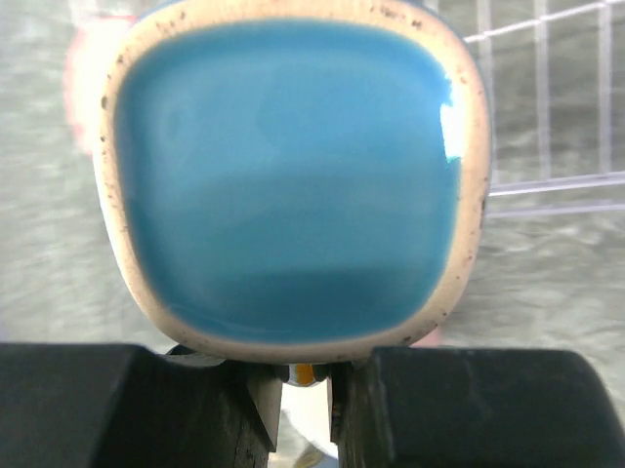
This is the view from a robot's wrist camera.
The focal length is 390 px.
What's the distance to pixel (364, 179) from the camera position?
Approximately 6.4 centimeters.
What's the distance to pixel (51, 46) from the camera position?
Approximately 43.2 centimeters.
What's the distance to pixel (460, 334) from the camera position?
Approximately 29.2 centimeters.
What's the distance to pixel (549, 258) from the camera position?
Approximately 25.4 centimeters.
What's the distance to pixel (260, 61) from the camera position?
Approximately 6.1 centimeters.
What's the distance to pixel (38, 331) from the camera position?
Approximately 59.2 centimeters.
